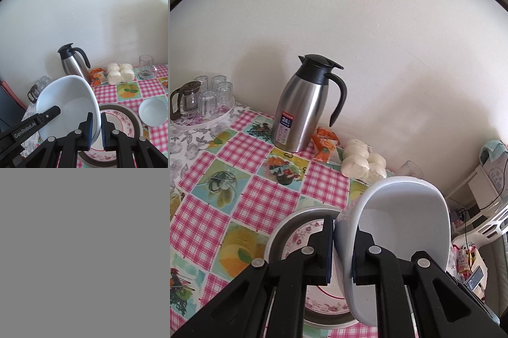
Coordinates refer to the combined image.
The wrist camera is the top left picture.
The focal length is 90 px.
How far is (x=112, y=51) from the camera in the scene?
51.2 cm

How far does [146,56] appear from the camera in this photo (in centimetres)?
35.8

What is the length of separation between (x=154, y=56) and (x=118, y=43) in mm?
274

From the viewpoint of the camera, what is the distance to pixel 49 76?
767 mm

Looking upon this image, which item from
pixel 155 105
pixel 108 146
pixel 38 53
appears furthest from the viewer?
pixel 38 53

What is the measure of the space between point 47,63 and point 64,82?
0.629 m

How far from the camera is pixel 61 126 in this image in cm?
14.8

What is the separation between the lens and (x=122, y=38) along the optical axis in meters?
0.439

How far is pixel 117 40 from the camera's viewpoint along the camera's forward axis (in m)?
0.454

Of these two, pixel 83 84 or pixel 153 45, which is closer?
pixel 83 84

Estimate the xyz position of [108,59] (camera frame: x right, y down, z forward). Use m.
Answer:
(0.162, -0.170, 0.550)

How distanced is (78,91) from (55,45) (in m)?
0.547

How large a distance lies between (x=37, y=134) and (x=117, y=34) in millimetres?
751

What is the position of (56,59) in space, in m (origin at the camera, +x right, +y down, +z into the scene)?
(-0.218, -0.190, 0.639)

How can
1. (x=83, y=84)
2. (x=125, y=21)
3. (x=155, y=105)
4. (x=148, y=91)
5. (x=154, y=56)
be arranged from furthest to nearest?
(x=154, y=56), (x=125, y=21), (x=148, y=91), (x=155, y=105), (x=83, y=84)

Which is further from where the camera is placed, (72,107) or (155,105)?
(155,105)

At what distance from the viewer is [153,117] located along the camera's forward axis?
21.8 cm

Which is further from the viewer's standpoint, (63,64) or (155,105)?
(63,64)

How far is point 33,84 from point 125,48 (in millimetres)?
972

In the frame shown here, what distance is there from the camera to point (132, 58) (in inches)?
19.72

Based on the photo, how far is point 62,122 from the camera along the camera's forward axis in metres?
0.156

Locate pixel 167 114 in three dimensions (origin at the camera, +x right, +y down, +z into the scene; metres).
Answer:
(0.267, 0.093, 0.171)

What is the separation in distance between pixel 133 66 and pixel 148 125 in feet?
1.479
